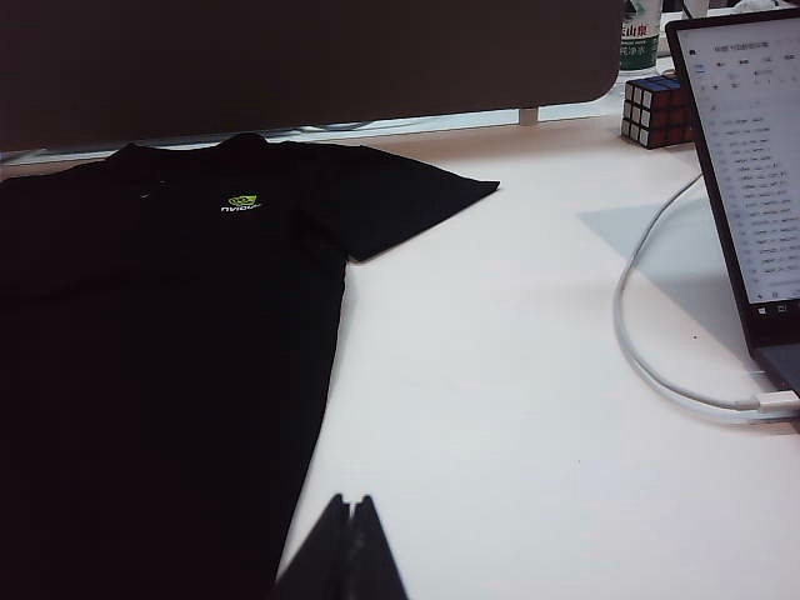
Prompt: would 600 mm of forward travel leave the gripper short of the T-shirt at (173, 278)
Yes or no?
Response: no

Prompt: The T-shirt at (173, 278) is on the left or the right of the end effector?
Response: left

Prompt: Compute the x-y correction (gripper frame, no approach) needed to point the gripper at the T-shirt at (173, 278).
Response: left: 175 mm and down: 132 mm

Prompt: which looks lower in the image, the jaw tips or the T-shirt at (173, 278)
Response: the jaw tips

